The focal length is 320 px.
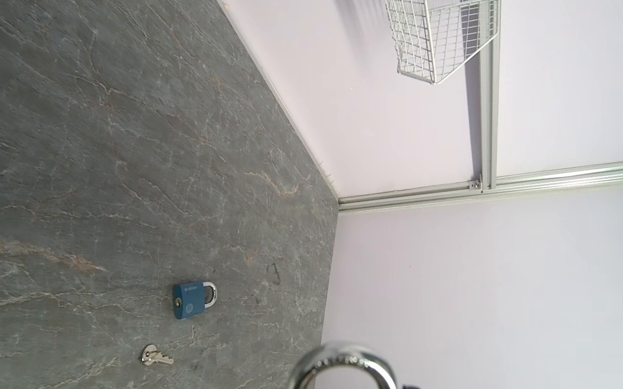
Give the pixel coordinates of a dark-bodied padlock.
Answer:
(343, 367)

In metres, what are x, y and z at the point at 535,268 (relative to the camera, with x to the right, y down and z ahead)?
(0.491, 0.152, 0.660)

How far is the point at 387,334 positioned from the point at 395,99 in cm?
47.9

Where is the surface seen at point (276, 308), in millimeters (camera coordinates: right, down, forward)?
(-61, 192, 569)

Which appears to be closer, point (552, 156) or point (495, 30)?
point (495, 30)

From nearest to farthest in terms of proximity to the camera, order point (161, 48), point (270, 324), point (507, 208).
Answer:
point (161, 48) → point (270, 324) → point (507, 208)

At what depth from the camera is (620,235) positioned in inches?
24.57

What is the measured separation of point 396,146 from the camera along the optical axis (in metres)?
0.765

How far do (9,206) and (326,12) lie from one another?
1.592ft

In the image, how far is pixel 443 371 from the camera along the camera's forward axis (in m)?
0.627

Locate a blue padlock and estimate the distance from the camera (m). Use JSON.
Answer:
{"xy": [189, 301], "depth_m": 0.388}

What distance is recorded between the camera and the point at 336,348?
0.087 meters

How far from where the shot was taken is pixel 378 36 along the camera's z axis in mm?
577

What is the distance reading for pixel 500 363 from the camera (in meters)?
0.597

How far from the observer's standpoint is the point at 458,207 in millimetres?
806

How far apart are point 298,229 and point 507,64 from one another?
1.546 feet

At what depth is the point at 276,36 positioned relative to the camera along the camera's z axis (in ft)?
1.986

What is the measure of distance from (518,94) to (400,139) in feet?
0.796

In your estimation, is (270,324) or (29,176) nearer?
(29,176)
